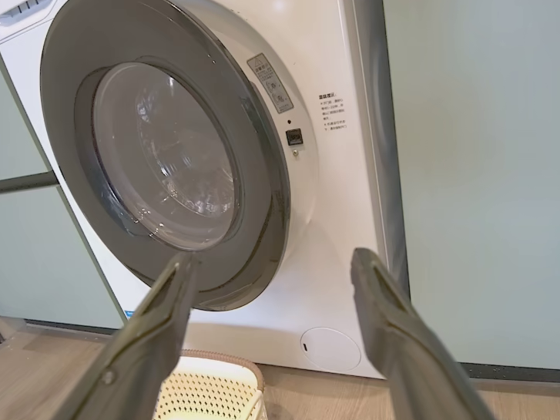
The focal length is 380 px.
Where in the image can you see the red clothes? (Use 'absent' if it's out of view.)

absent

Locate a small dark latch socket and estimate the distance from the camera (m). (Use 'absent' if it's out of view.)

column 294, row 136, 0.542 m

